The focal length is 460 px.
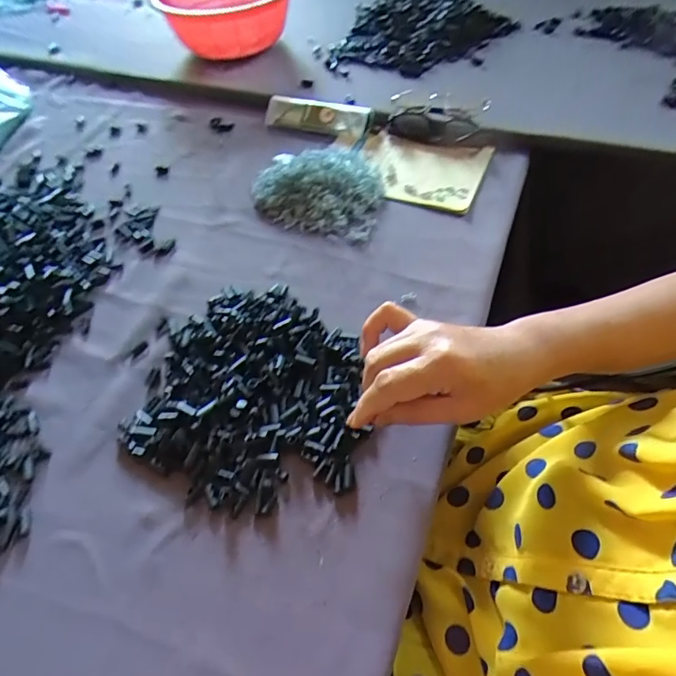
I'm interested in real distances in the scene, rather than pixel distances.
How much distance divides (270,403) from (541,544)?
0.232m

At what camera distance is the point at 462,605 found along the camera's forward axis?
0.351 meters

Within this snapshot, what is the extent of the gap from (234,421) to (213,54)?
0.768 meters

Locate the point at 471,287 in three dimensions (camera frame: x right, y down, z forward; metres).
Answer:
(0.136, -0.051, 0.469)

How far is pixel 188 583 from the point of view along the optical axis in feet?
1.070

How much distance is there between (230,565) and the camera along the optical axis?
0.330m

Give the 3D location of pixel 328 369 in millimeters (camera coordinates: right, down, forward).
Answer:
(-8, 29, 415)

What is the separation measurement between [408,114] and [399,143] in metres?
0.049

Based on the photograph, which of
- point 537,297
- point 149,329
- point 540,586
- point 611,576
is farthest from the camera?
point 537,297

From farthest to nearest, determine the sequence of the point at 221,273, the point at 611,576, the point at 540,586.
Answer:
the point at 221,273 > the point at 540,586 > the point at 611,576

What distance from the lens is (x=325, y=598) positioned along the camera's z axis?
310 millimetres

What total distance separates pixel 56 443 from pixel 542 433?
42.5 centimetres

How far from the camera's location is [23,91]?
2.540ft

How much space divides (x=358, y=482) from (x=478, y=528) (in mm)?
117

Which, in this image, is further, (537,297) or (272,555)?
(537,297)

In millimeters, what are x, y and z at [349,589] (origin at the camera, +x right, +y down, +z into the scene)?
(8, 171, 313)

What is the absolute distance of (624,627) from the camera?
25.1 centimetres

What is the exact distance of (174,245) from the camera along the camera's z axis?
1.767 feet

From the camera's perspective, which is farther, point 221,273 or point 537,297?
point 537,297

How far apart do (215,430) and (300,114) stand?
50.9cm

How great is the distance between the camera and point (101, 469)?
0.379 meters

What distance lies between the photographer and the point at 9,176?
0.649 m

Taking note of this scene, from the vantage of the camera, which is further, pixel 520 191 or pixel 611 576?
pixel 520 191
